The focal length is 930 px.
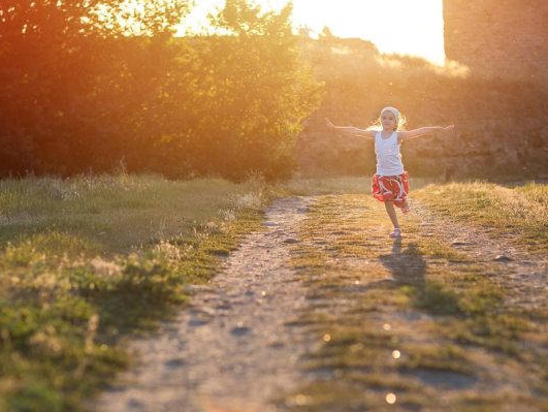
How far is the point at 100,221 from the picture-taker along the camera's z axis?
1428 cm

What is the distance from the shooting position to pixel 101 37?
84.2 ft

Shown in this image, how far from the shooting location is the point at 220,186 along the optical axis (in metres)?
24.2

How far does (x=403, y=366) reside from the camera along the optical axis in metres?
6.30

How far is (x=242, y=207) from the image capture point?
741 inches

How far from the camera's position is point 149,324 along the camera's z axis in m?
7.69

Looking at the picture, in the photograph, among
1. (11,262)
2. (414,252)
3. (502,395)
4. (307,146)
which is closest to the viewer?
(502,395)

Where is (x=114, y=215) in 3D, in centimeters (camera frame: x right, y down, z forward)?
(-264, 15, 1537)

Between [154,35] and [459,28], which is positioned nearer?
[154,35]

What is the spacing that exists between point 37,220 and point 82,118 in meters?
10.9

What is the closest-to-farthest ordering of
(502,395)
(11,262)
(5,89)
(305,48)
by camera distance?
(502,395), (11,262), (5,89), (305,48)

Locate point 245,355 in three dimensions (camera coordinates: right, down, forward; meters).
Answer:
(-0.21, 1.08, 6.68)

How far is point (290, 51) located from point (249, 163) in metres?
3.85

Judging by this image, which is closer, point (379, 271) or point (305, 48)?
point (379, 271)

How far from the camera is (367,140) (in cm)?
3993

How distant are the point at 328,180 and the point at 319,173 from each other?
12.3 feet

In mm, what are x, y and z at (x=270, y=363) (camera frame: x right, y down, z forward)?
(-21, 1091, 6421)

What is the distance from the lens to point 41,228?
1319 centimetres

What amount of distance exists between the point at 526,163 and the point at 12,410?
135 feet

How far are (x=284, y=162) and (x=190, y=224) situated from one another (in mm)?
15361

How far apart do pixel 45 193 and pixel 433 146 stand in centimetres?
2635

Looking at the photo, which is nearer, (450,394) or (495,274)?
(450,394)

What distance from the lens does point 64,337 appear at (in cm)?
681
